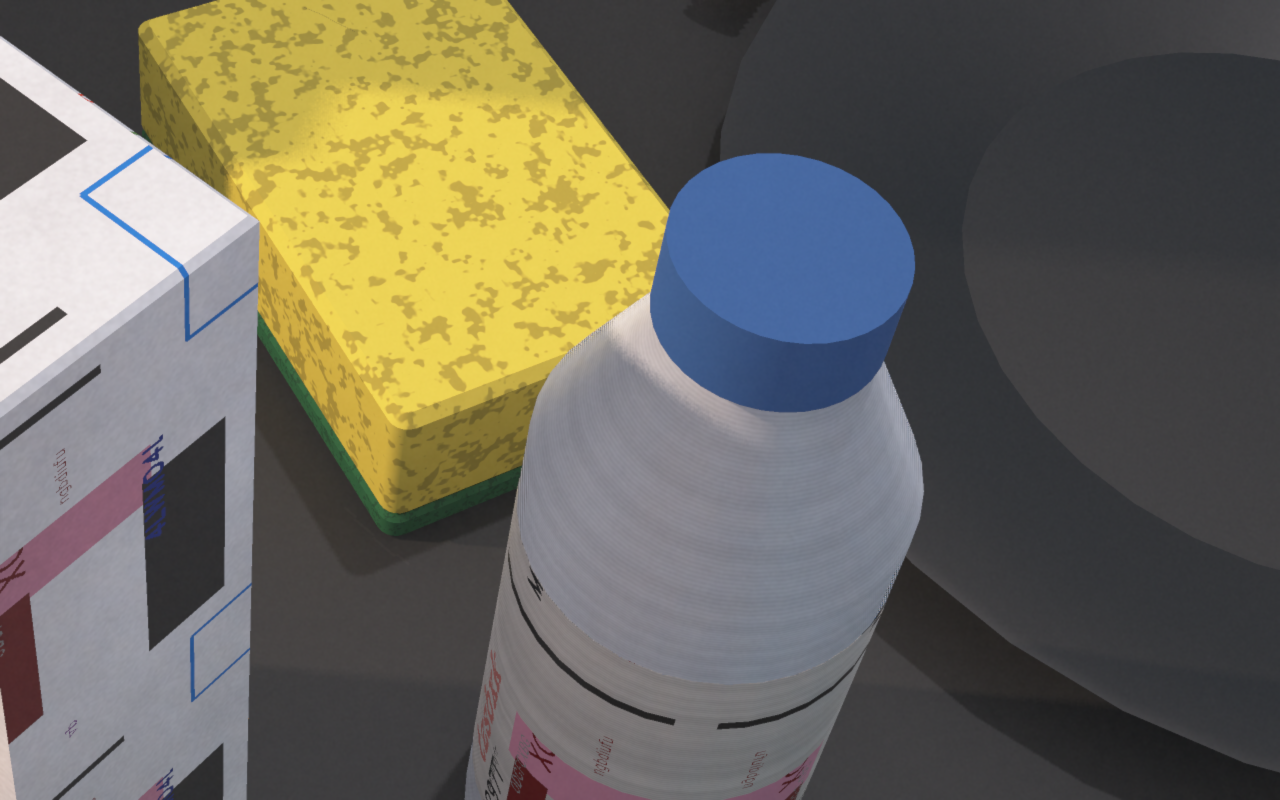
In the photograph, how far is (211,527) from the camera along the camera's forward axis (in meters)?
0.25

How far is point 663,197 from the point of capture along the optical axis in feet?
1.51

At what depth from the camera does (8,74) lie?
0.729 ft

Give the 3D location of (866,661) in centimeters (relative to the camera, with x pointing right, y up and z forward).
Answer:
(4.0, -4.6, 40.0)

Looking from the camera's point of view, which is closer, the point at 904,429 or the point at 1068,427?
the point at 904,429

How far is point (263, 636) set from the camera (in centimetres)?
38.5

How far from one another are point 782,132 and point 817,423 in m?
0.19

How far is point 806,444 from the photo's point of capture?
274mm

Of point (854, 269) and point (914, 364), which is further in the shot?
point (914, 364)

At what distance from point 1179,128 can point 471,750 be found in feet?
0.73

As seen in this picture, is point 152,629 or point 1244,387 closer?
point 152,629

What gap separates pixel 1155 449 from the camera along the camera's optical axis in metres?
0.43

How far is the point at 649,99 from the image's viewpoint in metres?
0.48

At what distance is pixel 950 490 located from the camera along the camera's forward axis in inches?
16.10

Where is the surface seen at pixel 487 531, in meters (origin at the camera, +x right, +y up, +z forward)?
(-0.027, -0.024, 0.405)

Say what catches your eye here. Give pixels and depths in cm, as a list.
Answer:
- sponge [407,221]: 40.1 cm

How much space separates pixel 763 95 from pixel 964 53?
5.4cm

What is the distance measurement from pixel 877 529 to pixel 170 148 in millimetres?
197
